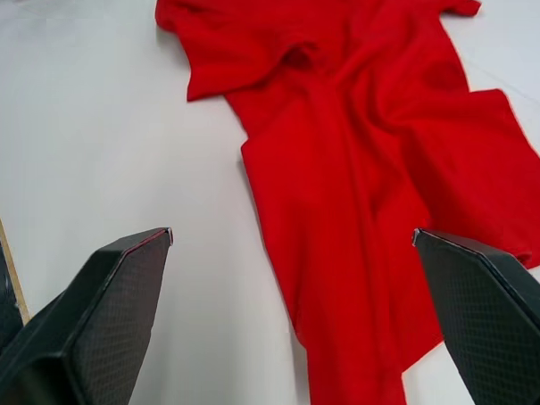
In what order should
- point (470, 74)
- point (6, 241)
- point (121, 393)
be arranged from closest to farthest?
point (121, 393) → point (6, 241) → point (470, 74)

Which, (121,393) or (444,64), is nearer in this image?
(121,393)

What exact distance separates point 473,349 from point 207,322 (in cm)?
15.0

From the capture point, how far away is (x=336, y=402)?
164mm

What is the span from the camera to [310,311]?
0.617 feet

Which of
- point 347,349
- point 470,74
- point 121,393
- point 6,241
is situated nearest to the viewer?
point 121,393

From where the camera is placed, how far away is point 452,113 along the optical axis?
0.908ft

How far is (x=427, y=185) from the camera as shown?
0.230 meters

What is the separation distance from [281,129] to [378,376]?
17.1 cm

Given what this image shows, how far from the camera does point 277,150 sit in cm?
25.0

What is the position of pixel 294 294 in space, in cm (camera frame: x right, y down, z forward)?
(1.4, 5.2, 19.8)

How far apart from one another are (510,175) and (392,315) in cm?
14.2

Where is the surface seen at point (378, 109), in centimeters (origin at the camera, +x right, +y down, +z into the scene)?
(8.5, -7.3, 27.3)

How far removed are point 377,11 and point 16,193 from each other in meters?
0.371

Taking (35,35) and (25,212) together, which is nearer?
(25,212)

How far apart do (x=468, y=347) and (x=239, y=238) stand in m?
0.161

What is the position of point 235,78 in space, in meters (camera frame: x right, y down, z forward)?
(-0.030, -0.108, 0.303)

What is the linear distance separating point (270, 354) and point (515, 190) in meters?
0.198

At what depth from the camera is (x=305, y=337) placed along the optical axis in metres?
0.183

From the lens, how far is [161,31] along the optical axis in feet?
1.194

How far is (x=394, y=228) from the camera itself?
22.0 centimetres

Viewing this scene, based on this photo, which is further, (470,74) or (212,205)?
(470,74)

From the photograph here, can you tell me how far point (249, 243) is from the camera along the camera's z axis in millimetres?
221
